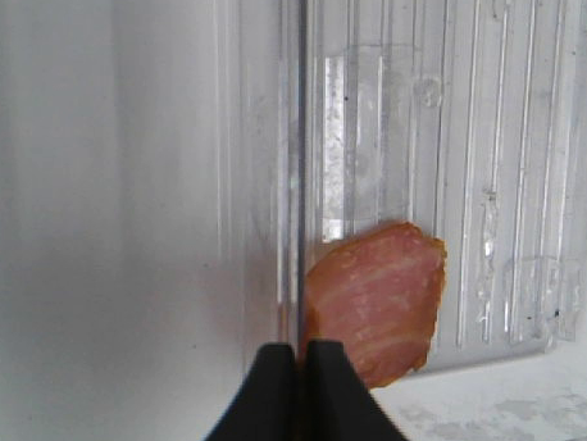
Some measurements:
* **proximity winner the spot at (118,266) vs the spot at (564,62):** the spot at (118,266)
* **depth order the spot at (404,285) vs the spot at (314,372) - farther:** the spot at (404,285)
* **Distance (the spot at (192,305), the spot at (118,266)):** 23 mm
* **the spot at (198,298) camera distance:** 176 mm
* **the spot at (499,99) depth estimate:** 205 mm
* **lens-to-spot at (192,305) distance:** 175 mm
